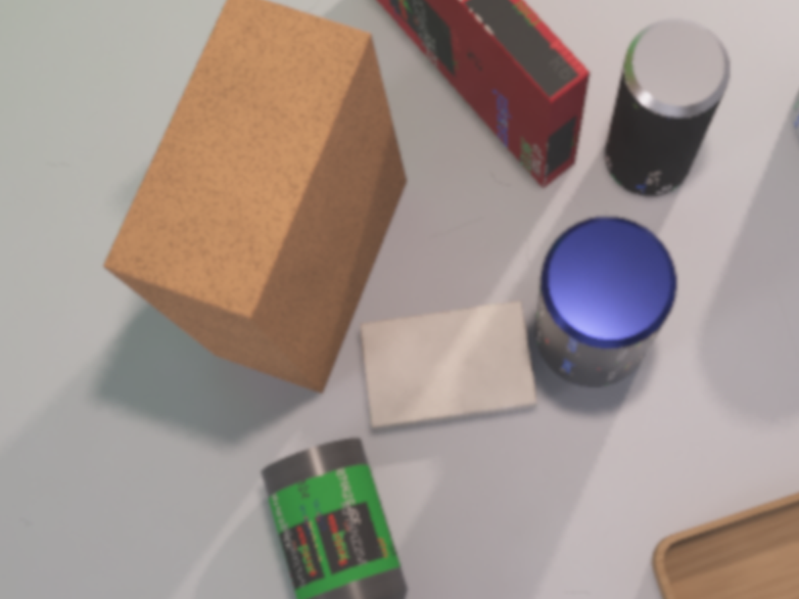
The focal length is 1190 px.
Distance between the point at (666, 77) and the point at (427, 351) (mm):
204
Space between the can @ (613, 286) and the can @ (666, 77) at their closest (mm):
53
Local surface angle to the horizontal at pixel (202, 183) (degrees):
0
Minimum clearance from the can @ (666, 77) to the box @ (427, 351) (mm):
93
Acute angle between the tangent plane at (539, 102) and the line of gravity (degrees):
1
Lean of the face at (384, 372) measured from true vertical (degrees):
90
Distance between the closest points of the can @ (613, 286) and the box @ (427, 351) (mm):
5
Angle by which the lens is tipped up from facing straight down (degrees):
14
